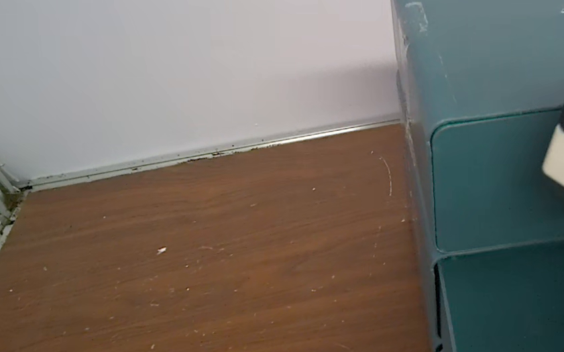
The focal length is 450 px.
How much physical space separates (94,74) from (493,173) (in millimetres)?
510

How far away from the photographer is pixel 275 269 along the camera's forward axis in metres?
0.442

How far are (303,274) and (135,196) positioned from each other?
9.31 inches

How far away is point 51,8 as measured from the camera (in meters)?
0.554

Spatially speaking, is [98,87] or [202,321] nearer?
[202,321]

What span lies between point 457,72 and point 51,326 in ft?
1.358

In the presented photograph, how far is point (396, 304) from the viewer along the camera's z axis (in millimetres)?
375

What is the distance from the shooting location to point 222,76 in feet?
1.923

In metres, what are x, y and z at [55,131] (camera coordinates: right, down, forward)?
(-0.245, -0.047, 0.635)

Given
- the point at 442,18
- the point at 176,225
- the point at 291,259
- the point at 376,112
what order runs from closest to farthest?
1. the point at 442,18
2. the point at 291,259
3. the point at 176,225
4. the point at 376,112

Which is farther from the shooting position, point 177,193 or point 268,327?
point 177,193

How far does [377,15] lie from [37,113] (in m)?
0.397

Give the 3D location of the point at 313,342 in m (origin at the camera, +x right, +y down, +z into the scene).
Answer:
(0.028, 0.128, 0.373)

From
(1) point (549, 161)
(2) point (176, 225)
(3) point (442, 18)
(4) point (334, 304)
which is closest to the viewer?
(1) point (549, 161)

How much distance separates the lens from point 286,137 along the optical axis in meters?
0.600

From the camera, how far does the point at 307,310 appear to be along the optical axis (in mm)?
397

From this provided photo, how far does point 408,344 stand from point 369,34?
34.7cm

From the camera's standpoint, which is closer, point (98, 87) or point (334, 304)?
point (334, 304)

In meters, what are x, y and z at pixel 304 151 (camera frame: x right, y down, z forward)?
(0.032, -0.027, 0.570)

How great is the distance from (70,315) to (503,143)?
418mm

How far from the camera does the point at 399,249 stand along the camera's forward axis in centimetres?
41.9

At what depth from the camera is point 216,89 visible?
595 millimetres

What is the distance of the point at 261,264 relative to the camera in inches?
17.80
